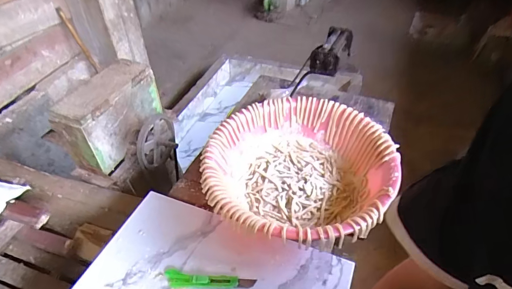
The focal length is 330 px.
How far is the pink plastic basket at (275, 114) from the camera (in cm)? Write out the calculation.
Opposite edges: (199, 169), (401, 168)
Physical size ≈ 47.1 cm
Size in the image = √((401 − 199)² + (169 − 168)²) = 202 px
Distance from the camera = focal length × physical size ÷ size in the image = 330 × 47.1 ÷ 202 = 76.9 cm
